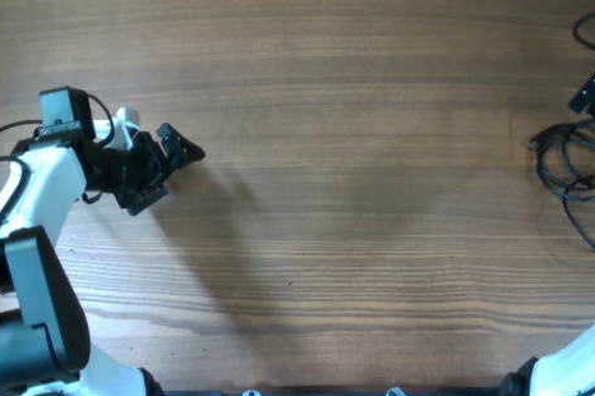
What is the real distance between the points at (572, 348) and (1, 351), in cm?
55.1
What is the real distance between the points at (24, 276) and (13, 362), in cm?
6.8
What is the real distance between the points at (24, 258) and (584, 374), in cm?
53.6
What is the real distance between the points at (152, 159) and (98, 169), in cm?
10.0
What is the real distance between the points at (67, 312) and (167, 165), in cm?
34.3
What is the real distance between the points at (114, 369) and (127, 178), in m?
0.256
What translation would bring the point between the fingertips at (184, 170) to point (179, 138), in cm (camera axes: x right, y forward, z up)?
0.5, -6.2, 4.2
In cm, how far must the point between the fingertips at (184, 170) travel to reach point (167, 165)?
9.9
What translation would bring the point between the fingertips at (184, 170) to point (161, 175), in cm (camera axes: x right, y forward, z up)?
-1.1, -10.0, -1.2
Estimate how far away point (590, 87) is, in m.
0.796
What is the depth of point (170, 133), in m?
0.798
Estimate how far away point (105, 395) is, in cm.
58.8
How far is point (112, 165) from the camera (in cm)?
74.9
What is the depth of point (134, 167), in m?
0.777
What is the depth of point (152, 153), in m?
0.781
